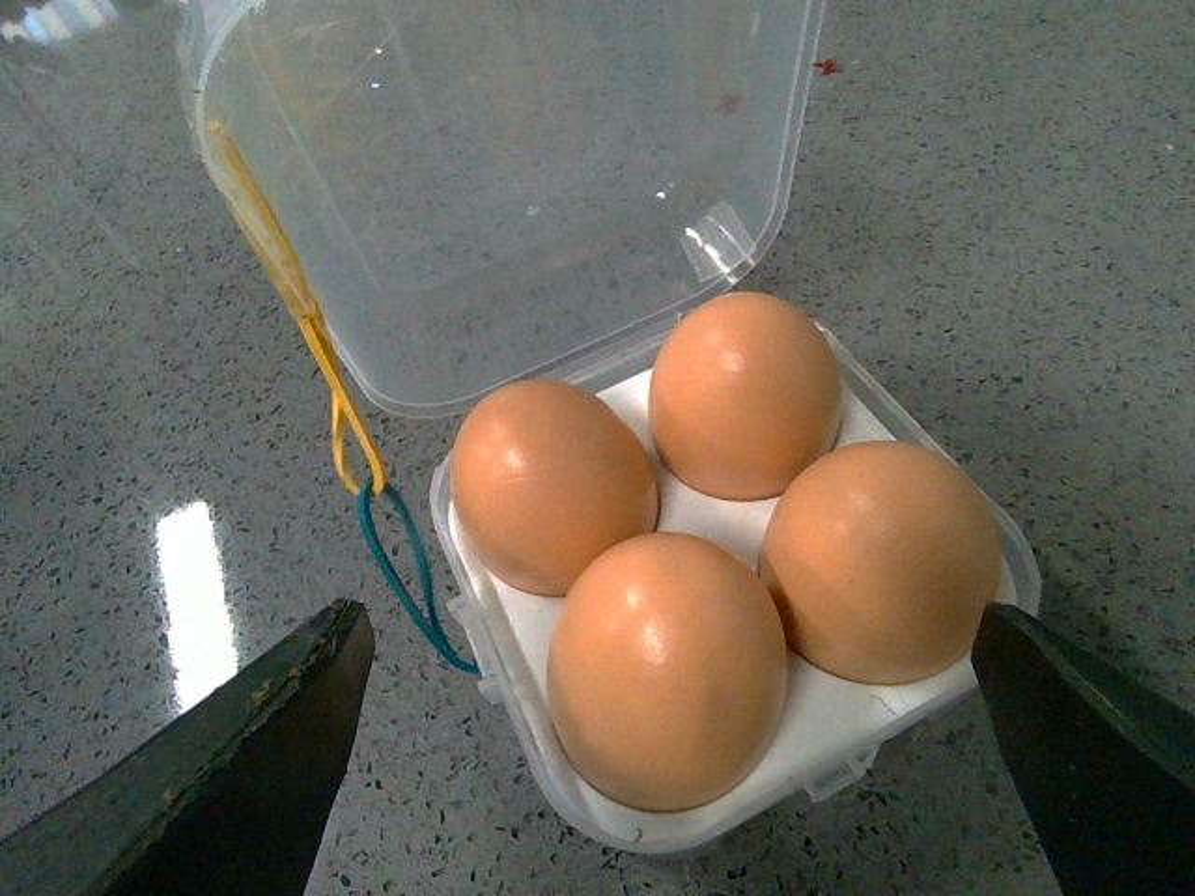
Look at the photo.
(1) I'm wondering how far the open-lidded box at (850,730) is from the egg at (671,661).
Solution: They're about 3.6 cm apart.
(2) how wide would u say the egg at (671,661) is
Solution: 4.0 cm wide.
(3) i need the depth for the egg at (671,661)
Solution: 11.2 cm from the camera.
